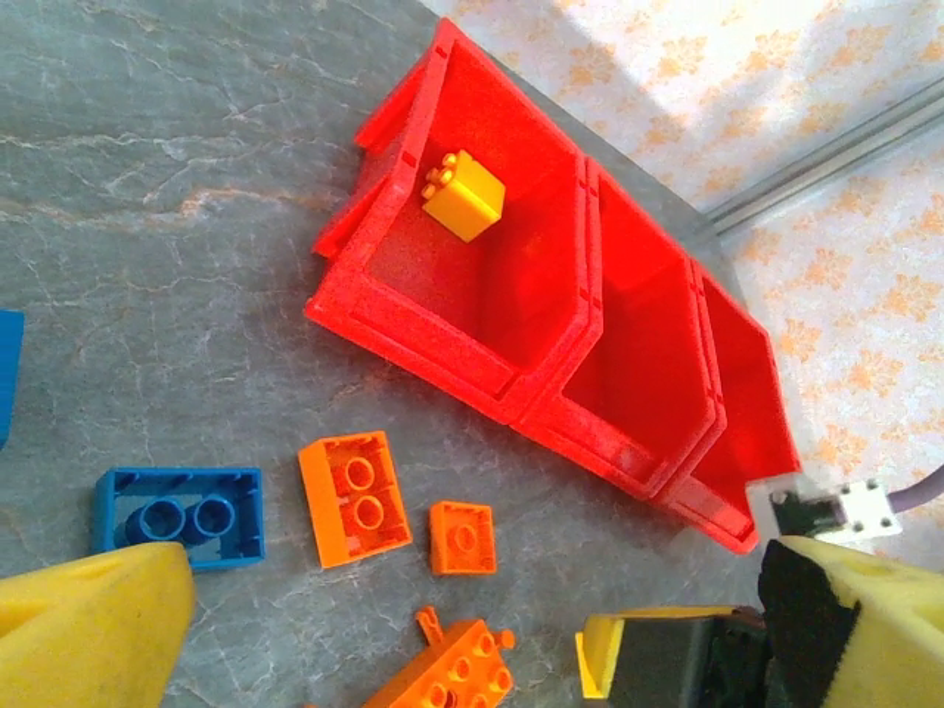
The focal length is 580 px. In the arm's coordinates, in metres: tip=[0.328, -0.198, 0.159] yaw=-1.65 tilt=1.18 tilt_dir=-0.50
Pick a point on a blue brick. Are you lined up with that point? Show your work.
Blue brick: at (182, 516)
Going straight down, the gripper lands at: (158, 640)
Error right in the picture: about -0.009 m (measured parallel to the ground, though from here the point appears right of the landing spot)
Error up in the picture: about 0.033 m
Picture right, in the arm's axes = (cos(yaw), sin(yaw)) = (cos(-1.65), sin(-1.65)) = (-0.079, -0.997)
Picture up, in the arm's axes = (-sin(yaw), cos(yaw)) = (0.997, -0.079)
Move = error right * picture right + error up * picture up = -0.009 * (-0.079, -0.997) + 0.033 * (0.997, -0.079) = (0.034, 0.006) m
Goal = tip + move = (0.328, -0.198) + (0.034, 0.006) = (0.362, -0.192) m
Length of the move = sqrt(0.034^2 + 0.006^2) = 0.035 m
Lined up (within 0.02 m)? 0.035 >= 0.02, so no
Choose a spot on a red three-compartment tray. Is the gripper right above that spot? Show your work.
Red three-compartment tray: at (487, 316)
Going straight down, the gripper lands at: (158, 640)
Error right in the picture: about 0.135 m
Error up in the picture: about 0.183 m
Picture right, in the arm's axes = (cos(yaw), sin(yaw)) = (cos(-1.65), sin(-1.65)) = (-0.079, -0.997)
Picture up, in the arm's axes = (-sin(yaw), cos(yaw)) = (0.997, -0.079)
Move = error right * picture right + error up * picture up = 0.135 * (-0.079, -0.997) + 0.183 * (0.997, -0.079) = (0.172, -0.149) m
Goal = tip + move = (0.328, -0.198) + (0.172, -0.149) = (0.500, -0.347) m
Length of the move = sqrt(0.172^2 + (-0.149)^2) = 0.228 m
Lined up (within 0.02 m)? 0.228 >= 0.02, so no
